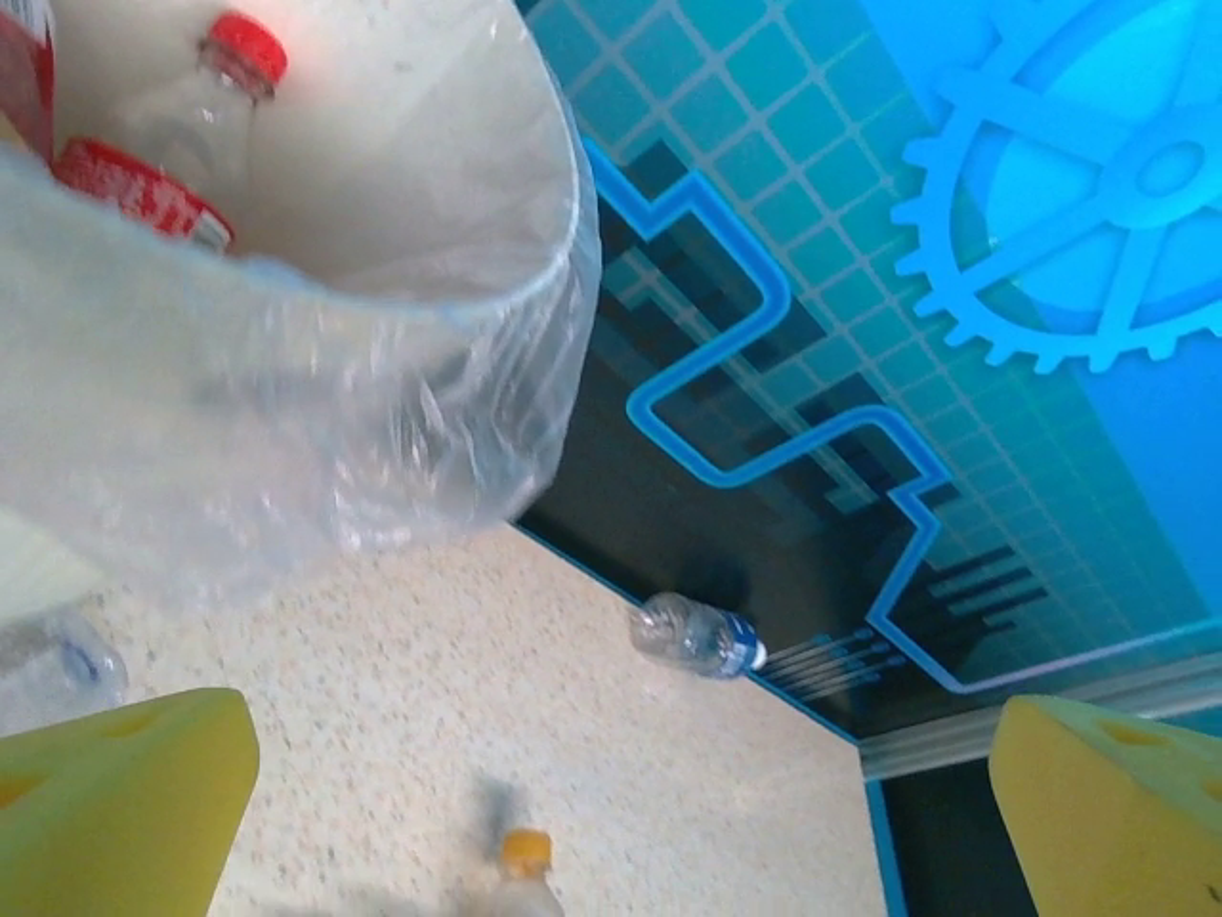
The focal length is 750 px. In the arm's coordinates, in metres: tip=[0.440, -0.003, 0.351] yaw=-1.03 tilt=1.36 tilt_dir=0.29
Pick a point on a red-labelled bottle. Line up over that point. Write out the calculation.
Red-labelled bottle: pixel (172, 151)
Spot straight below the gripper: left of the image
Error right in the image ≈ -0.094 m, after correcting for the viewing angle (in raw pixels, the point is right of the landing spot)
Error up in the image ≈ 0.264 m
Image right, in the arm's axes = (cos(yaw), sin(yaw)) = (cos(-1.03), sin(-1.03)) = (0.515, -0.857)
Image up, in the arm's axes = (-sin(yaw), cos(yaw)) = (0.857, 0.515)
Move = error right * image right + error up * image up = -0.094 * (0.515, -0.857) + 0.264 * (0.857, 0.515) = (0.178, 0.217) m
New position = tip + move = (0.440, -0.003) + (0.178, 0.217) = (0.618, 0.214) m
Length of the move = sqrt(0.178^2 + 0.217^2) = 0.281 m
Lined up already (within 0.02 m)? 0.281 >= 0.02, so no
